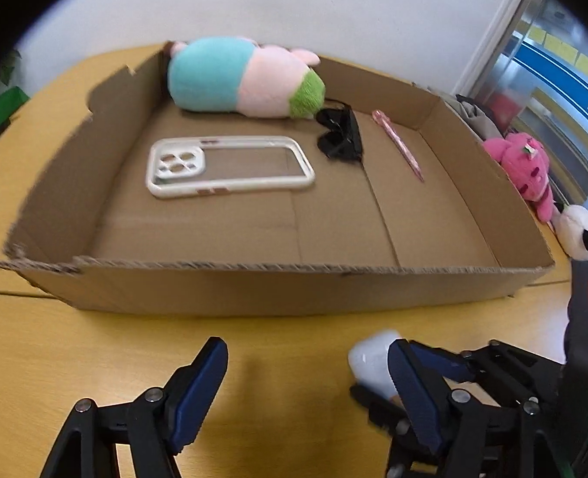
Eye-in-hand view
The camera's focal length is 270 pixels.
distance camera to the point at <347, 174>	28 cm
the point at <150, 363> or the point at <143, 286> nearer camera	the point at <143, 286>
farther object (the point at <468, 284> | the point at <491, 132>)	the point at <491, 132>
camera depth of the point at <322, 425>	13 cm
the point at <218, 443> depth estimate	11 cm
